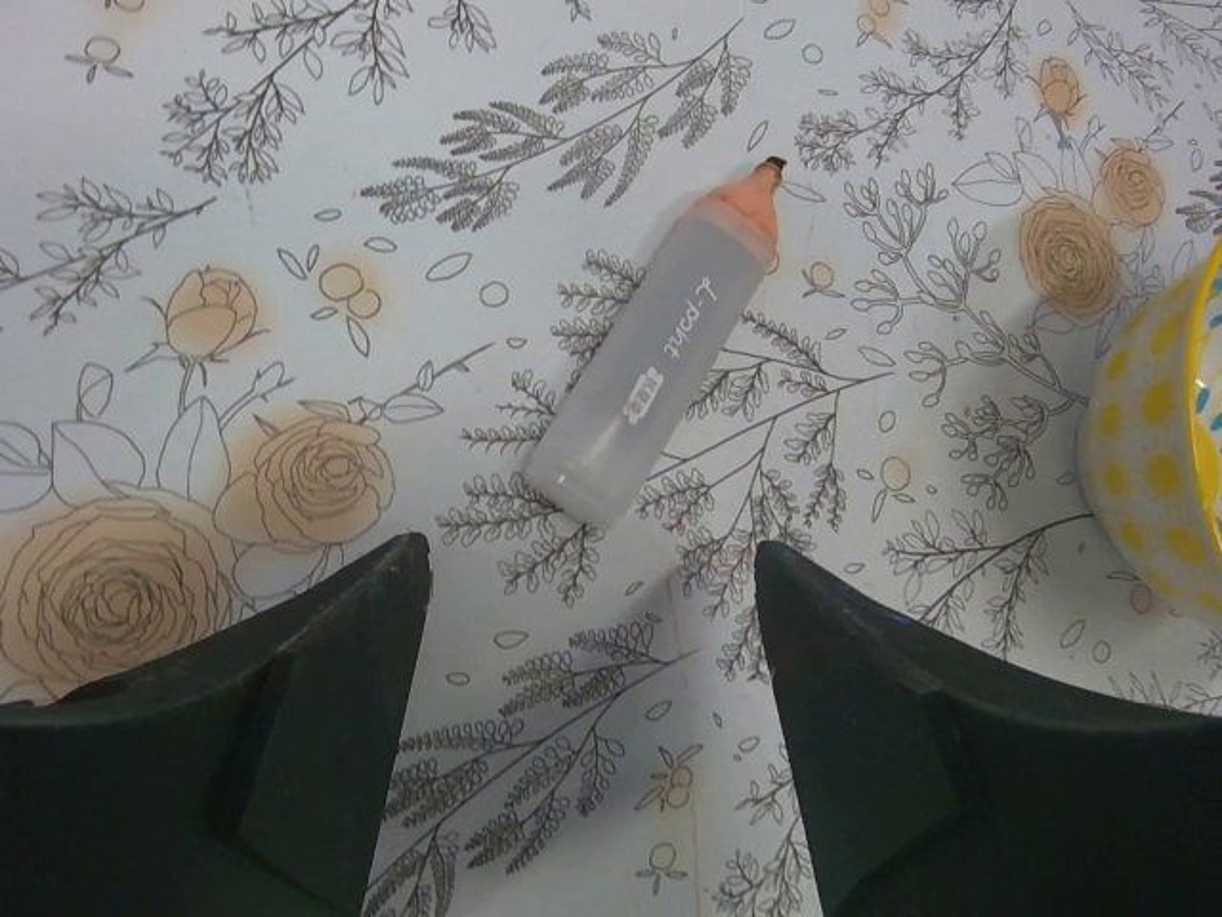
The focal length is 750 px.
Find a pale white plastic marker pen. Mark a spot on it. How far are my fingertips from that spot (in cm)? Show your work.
Where the fingertips would meet: pixel (589, 556), depth ≈ 14.9 cm
Pale white plastic marker pen: pixel (592, 463), depth ≈ 15.7 cm
Forward = object depth − fingertip depth = 15.7 − 14.9 = 0.8 cm
Right of the fingertips ≈ 0.1 cm
Down from the fingertips ≈ -1.8 cm
Total distance = √(forward² + right² + down²) = √(0.8² + 0.1² + (-1.8)²) = 2.0 cm
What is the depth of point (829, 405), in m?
0.189
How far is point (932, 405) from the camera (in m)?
0.199
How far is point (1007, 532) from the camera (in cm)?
20.1
